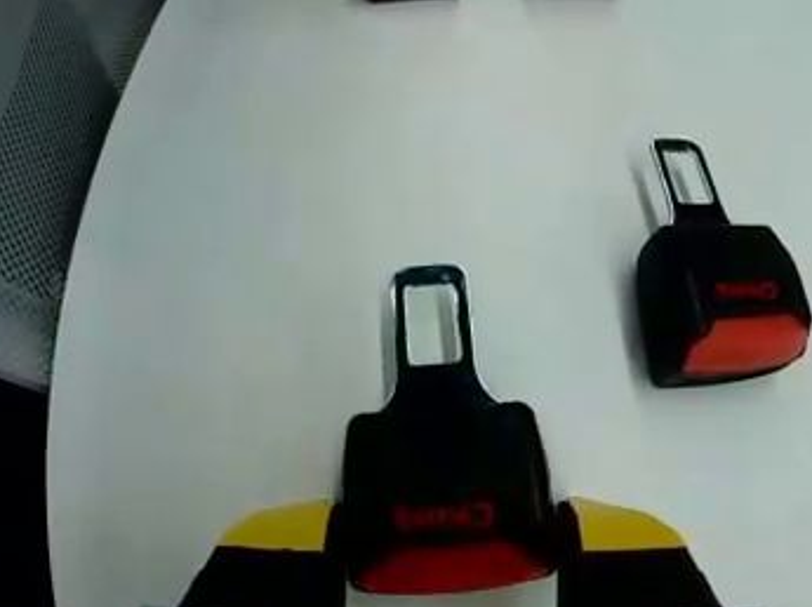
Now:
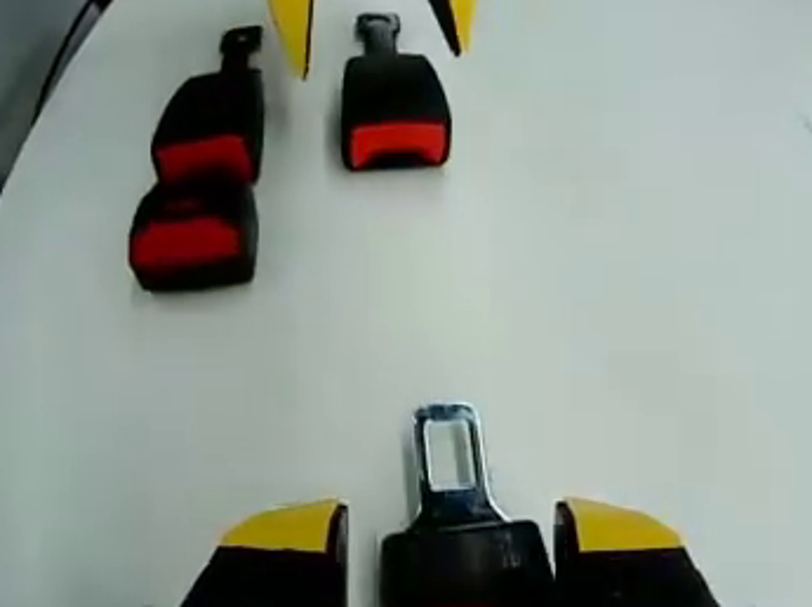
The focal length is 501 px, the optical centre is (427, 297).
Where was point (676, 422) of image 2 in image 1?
out of view
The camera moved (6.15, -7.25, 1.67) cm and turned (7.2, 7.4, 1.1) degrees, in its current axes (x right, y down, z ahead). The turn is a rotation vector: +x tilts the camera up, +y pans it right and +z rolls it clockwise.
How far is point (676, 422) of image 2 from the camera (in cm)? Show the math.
Match in image 1: out of view, so can't triangulate
Estimated depth ≈ 18.5 cm
